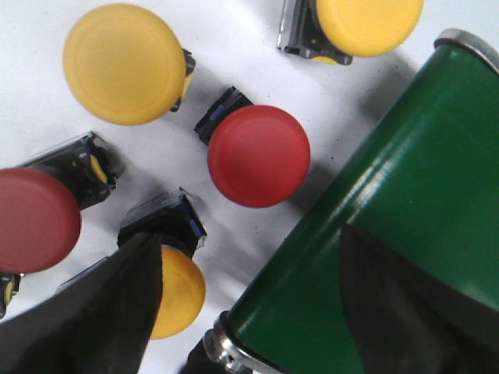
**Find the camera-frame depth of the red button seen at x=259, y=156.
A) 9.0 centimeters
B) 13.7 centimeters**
B

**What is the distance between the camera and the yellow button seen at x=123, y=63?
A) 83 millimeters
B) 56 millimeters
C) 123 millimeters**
C

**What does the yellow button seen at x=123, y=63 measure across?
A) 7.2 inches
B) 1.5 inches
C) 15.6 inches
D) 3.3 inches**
B

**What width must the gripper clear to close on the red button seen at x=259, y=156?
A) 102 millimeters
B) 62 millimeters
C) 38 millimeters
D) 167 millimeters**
C

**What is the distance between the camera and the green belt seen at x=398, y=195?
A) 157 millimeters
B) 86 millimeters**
A

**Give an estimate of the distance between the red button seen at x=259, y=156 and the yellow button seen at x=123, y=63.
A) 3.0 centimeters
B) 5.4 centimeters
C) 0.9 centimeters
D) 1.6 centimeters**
B

